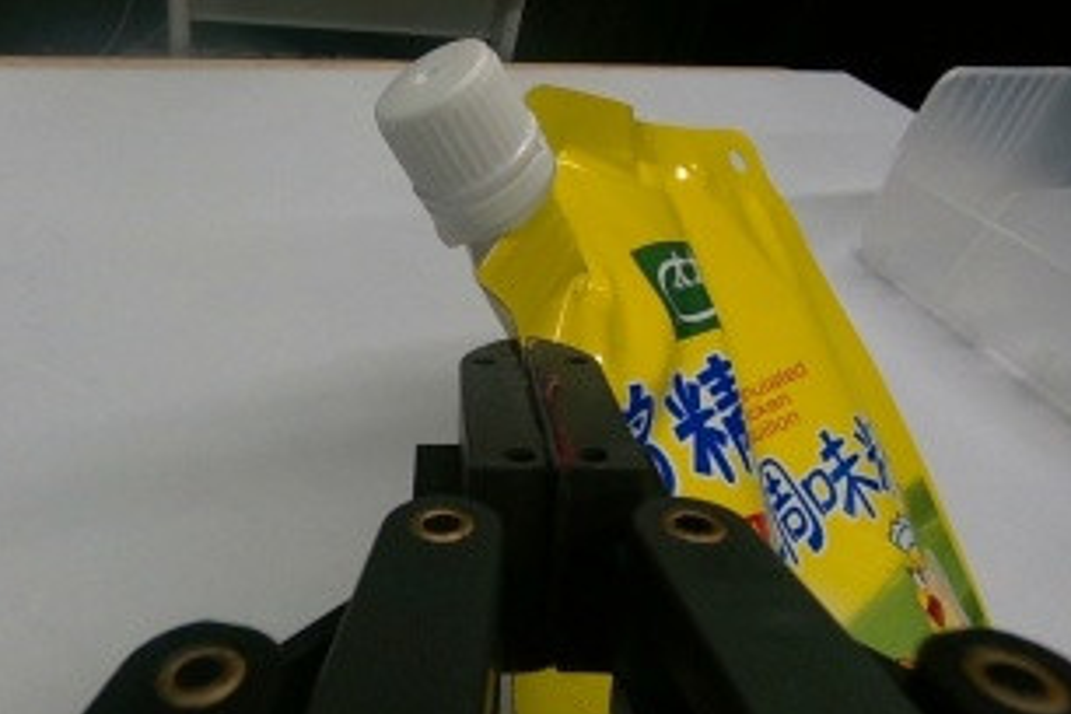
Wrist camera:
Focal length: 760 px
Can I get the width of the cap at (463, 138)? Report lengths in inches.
0.9 inches
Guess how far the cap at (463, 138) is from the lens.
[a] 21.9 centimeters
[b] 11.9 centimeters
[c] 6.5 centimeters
b
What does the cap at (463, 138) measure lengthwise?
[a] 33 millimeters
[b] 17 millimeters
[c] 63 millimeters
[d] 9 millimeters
a
